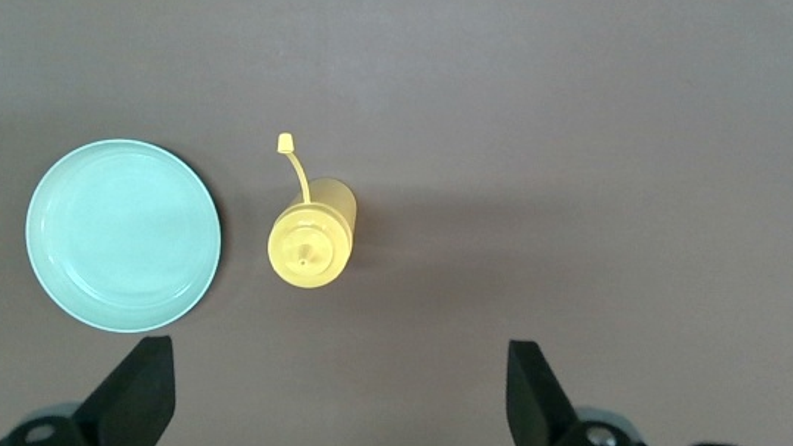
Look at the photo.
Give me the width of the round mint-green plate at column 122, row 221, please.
0.197 m
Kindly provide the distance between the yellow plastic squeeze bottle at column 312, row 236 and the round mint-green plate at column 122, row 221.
My estimate is 0.277 m.
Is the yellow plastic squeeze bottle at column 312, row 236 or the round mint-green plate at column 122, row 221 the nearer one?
The yellow plastic squeeze bottle is nearer the lens.
